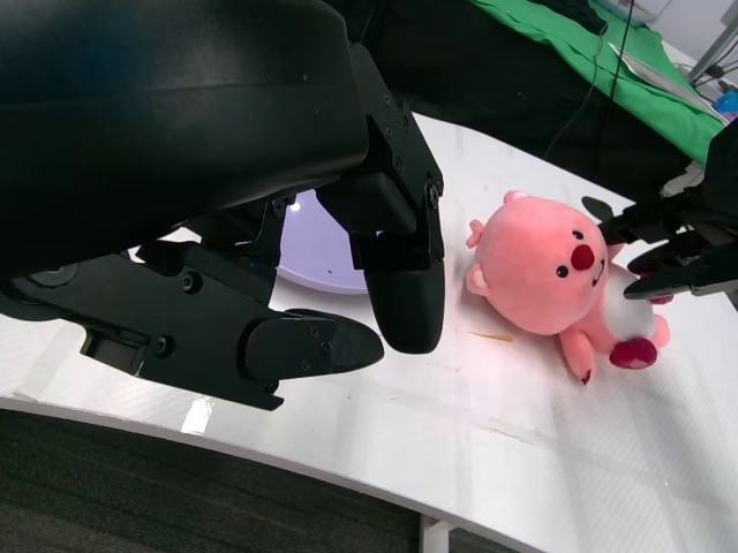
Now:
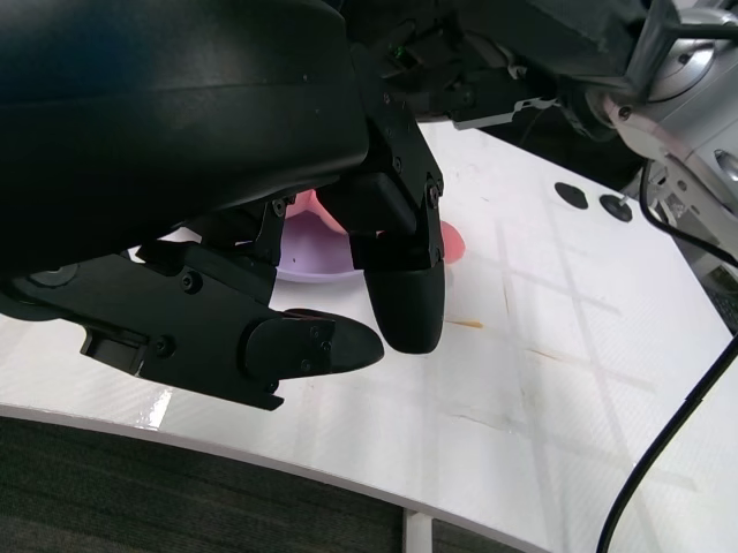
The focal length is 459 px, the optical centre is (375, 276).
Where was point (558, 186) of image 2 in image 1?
[585, 200]
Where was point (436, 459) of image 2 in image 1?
[468, 472]
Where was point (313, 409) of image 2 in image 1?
[348, 419]
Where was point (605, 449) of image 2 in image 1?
[637, 467]
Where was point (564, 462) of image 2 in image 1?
[595, 479]
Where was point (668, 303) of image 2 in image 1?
[697, 320]
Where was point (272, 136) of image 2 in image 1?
on the gripper
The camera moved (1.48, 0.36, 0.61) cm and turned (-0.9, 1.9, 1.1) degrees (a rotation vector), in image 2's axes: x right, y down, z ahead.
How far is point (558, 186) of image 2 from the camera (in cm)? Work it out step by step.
In image 1: (585, 200)
Lens distortion: small
Without the rotation = (585, 200) rotated by (0.9, -1.9, -1.1) degrees = (566, 190)
Disparity in x = 566 - 558 = 8 px, too small to triangulate
Depth ~ 69.4 cm
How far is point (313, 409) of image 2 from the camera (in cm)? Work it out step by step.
In image 1: (348, 419)
Lens distortion: small
Without the rotation = (348, 419) rotated by (0.9, -1.9, -1.1) degrees = (336, 412)
Disparity in x = 336 - 313 = 23 px
Pixels from centre = 336 - 375 = -39 px
Depth = (focal length * move right - pixels from centre * move ahead) / disparity = (459 * 1.48 - (-39) * 0.61) / 23 = (679.32 - (-23.79)) / 23 = 703.11 / 23 = 30.6 cm
